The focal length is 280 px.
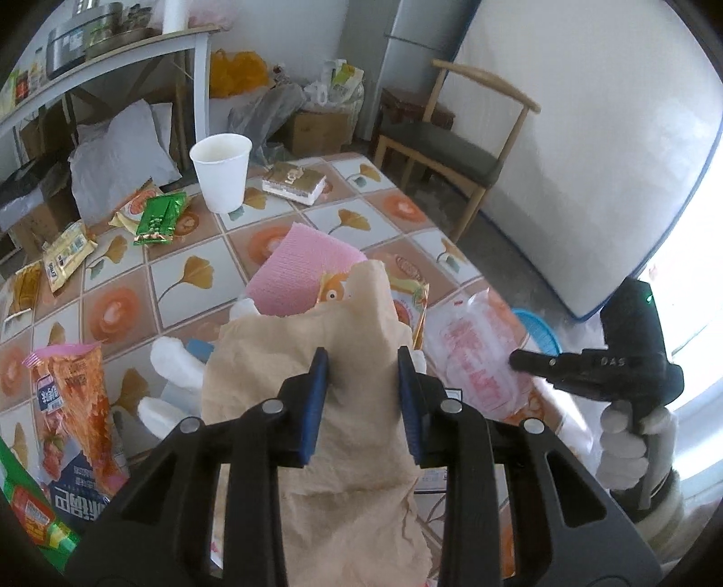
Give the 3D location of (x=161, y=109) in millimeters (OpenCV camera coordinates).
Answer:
(-910, -801, 804)

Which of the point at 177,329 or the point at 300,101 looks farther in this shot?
the point at 300,101

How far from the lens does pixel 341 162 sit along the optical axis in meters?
0.443

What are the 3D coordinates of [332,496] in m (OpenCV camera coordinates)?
(-0.013, 0.087, 0.092)

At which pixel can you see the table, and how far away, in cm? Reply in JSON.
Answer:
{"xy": [190, 276], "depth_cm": 24.7}

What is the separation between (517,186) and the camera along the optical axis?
45.71 inches

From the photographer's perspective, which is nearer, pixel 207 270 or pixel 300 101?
pixel 207 270

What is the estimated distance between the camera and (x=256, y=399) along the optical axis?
0.354 feet

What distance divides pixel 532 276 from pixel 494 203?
1.428 ft

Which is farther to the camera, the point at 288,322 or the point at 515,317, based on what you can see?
the point at 515,317

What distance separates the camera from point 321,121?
3.968 ft

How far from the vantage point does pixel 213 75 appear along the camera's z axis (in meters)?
0.972

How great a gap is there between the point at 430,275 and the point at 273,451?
0.918 ft

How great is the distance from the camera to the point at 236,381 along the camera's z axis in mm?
113

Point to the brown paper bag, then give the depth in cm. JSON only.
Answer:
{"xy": [344, 452], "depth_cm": 9.9}

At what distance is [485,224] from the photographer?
1.351 m

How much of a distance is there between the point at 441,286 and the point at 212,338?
24.5 cm

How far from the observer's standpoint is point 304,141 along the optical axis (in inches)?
49.30

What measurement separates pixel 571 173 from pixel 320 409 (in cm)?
135.8
